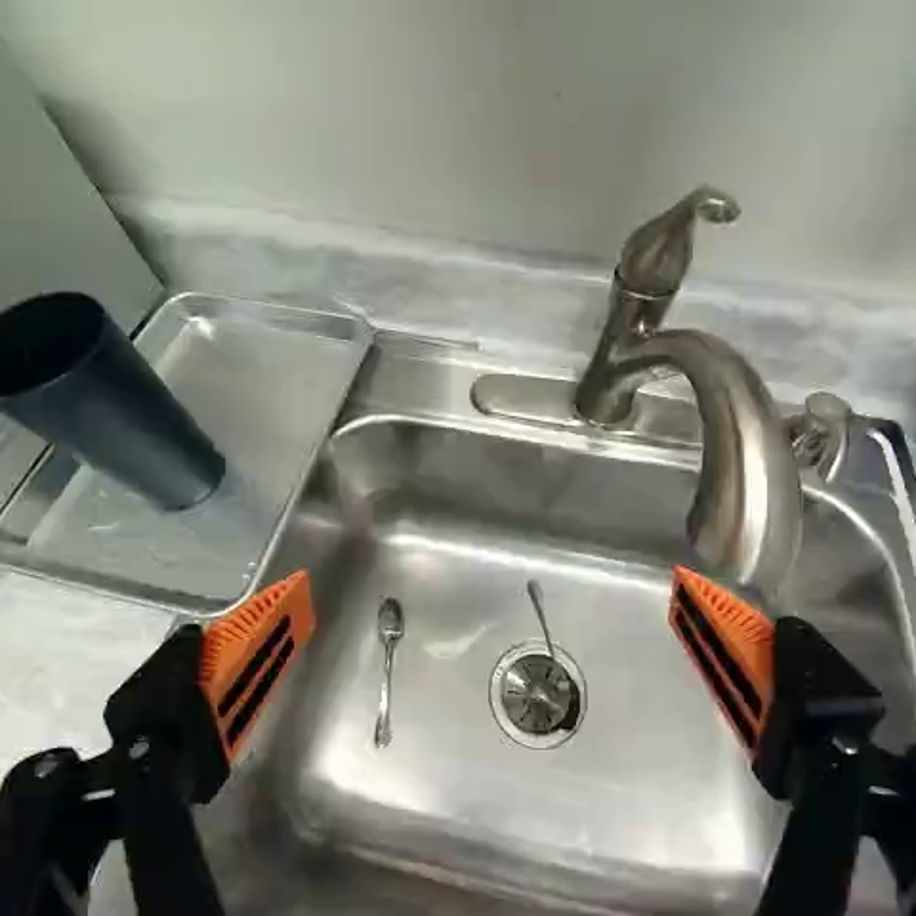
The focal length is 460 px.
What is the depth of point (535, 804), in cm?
47.8
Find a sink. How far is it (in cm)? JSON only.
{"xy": [449, 792], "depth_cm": 48.1}
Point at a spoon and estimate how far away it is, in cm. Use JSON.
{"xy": [386, 666], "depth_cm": 53.4}
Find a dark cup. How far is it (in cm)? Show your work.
Location: (98, 401)
Edge pixels: (70, 451), (134, 348)
Apparent size = √((134 - 70)² + (451 - 348)²) = 121 px
True size ≈ 8.1 cm
Depth = focal length × true size / apparent size = 460 × 8.1 / 121 = 30.8 cm
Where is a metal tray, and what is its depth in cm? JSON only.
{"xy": [270, 342], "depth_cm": 49.9}
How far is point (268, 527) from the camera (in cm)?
38.8
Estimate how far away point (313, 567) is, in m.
0.50
